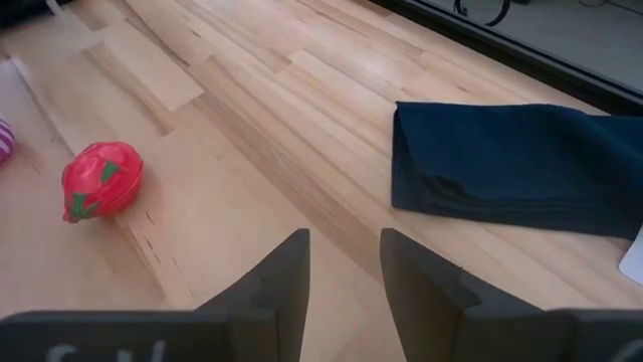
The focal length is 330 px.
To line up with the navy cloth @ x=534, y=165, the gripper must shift right.
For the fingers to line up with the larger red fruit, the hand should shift 16.7 centimeters left.
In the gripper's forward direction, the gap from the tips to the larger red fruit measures 12.3 centimeters.
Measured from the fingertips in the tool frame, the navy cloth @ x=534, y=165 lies 16.3 centimeters right, 2.3 centimeters down and 15.3 centimeters forward.
